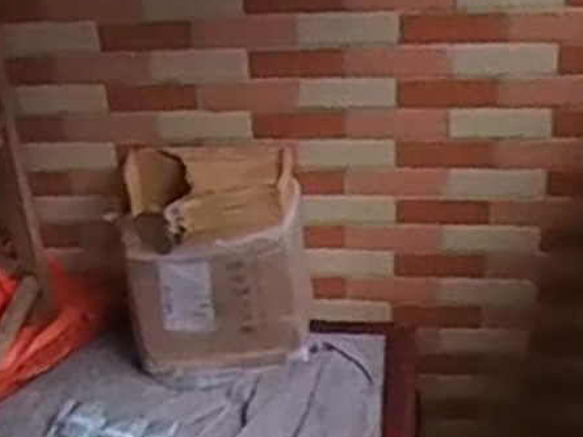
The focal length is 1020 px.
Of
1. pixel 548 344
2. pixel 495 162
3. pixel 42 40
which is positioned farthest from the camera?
pixel 548 344

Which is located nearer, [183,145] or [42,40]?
[42,40]

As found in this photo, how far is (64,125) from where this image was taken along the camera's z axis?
1.592 metres

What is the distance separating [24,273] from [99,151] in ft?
0.815

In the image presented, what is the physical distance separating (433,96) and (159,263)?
1.617ft

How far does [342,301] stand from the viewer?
1754 mm

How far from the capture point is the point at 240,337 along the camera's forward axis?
5.141 feet

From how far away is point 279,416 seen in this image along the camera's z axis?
1.499m

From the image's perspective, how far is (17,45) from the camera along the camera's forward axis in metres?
1.495

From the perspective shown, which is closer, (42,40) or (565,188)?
(42,40)

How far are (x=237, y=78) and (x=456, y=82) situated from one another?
33.4 cm

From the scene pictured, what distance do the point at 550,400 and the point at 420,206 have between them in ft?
1.491

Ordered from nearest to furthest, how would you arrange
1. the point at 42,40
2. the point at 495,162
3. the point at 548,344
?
1. the point at 42,40
2. the point at 495,162
3. the point at 548,344

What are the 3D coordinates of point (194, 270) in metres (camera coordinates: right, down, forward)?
(-0.146, 0.079, 1.525)

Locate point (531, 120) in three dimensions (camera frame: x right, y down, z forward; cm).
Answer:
(36.6, -15.1, 161.1)

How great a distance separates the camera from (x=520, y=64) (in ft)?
5.123

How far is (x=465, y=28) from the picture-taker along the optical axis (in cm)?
153.5

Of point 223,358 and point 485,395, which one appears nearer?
point 223,358

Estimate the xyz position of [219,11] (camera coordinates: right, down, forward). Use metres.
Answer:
(-0.108, -0.308, 1.523)

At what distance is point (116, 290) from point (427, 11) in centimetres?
66.9

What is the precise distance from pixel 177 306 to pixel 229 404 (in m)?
0.169

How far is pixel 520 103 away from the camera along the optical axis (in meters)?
1.586

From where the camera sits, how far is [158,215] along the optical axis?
149.3 centimetres
